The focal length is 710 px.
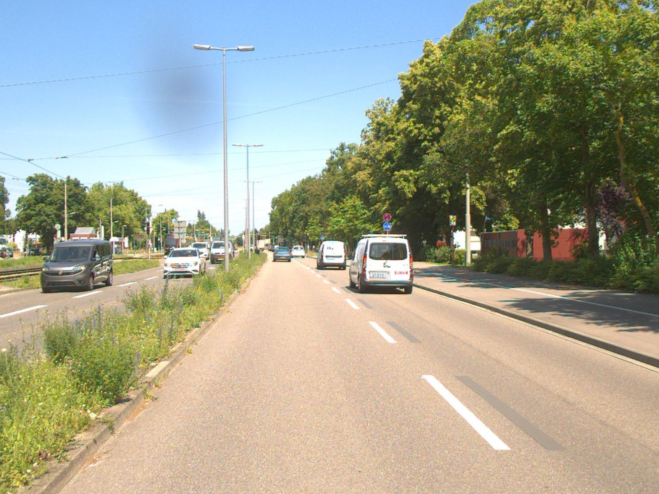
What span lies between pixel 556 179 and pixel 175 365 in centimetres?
2090

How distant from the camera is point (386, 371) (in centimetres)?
892

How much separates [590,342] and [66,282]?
20.0m

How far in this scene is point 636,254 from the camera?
2172 centimetres

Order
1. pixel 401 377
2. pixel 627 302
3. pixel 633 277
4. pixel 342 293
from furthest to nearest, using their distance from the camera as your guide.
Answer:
pixel 342 293, pixel 633 277, pixel 627 302, pixel 401 377

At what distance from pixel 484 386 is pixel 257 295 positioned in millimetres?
14267

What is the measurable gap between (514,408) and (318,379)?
2.31m

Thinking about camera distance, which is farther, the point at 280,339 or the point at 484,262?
the point at 484,262

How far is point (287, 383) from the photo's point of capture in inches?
312

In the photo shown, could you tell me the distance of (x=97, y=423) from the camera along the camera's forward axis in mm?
5610

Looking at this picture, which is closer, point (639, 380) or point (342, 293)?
point (639, 380)

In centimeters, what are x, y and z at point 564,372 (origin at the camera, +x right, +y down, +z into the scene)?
(292, 148, 891)

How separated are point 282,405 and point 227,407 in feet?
1.73

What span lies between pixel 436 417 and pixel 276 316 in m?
9.15

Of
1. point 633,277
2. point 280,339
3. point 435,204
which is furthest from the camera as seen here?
point 435,204

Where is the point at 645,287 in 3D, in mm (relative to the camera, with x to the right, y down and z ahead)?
(8840, 1089, 20110)

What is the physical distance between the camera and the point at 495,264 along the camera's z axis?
34.3 metres

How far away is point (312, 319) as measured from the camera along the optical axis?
14.8 metres

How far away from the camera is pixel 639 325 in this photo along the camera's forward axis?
12549mm

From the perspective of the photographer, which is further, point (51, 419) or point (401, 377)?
point (401, 377)

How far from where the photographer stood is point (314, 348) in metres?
10.7

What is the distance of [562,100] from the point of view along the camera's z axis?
2181cm

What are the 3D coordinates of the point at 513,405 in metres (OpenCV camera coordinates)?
(1.80, 1.48, 7.01)
